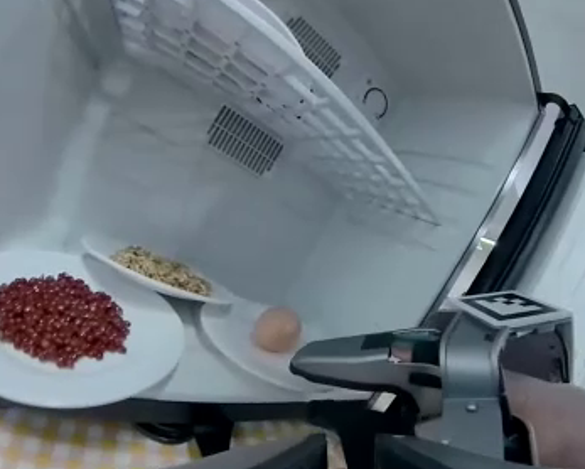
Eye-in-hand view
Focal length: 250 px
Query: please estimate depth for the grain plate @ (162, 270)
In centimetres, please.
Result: 23.0 centimetres
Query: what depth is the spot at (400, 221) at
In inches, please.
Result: 12.0 inches
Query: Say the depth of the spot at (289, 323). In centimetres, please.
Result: 23.0 centimetres
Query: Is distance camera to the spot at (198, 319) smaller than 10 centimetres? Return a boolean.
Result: false
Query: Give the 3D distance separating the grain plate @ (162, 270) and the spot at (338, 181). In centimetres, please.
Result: 24.0 centimetres
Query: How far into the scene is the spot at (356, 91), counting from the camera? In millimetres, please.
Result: 358 millimetres
